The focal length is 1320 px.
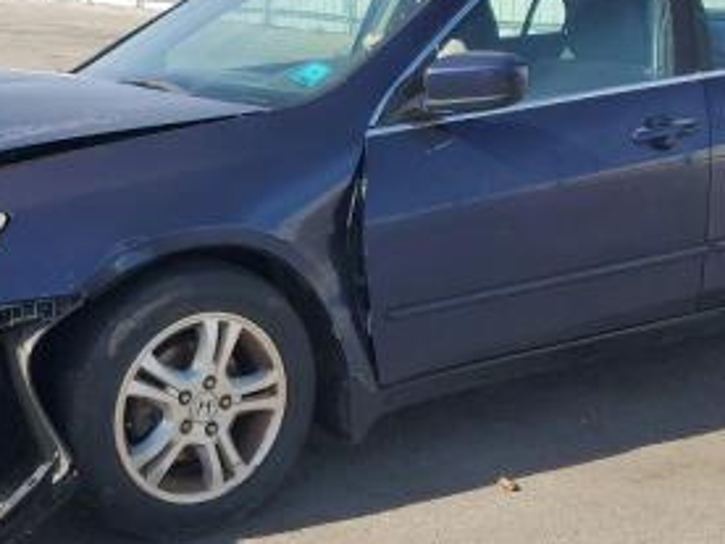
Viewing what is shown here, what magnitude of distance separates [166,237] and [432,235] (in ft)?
2.63

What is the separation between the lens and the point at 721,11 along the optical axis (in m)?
4.48

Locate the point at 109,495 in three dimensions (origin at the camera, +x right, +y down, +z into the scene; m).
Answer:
(-0.64, 0.56, 3.30)

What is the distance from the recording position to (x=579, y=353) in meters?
4.13

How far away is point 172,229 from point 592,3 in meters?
1.74

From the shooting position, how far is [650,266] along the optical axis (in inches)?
165

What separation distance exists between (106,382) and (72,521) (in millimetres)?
575

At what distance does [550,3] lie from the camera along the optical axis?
4.23 meters

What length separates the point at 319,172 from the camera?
11.6ft

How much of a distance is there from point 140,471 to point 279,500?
0.56 meters

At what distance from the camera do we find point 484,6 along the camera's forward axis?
3.94 meters

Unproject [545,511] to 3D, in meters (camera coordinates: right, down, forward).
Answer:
(0.52, 0.68, 3.74)

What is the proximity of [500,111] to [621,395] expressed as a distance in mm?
1328

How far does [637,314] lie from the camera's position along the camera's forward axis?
4.23 metres

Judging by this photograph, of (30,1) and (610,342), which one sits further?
(30,1)

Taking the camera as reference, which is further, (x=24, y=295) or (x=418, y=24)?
(x=418, y=24)

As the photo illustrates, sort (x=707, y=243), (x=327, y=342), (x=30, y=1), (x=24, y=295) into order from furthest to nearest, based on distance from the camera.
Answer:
(x=30, y=1) → (x=707, y=243) → (x=327, y=342) → (x=24, y=295)

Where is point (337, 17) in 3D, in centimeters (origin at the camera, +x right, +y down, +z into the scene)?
(-8, -81, 416)

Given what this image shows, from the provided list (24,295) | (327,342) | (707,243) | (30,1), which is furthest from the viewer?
(30,1)

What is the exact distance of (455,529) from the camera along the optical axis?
3.62 metres

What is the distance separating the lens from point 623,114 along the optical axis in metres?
4.11

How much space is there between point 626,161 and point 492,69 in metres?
0.70

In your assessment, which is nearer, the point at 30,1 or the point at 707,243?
the point at 707,243
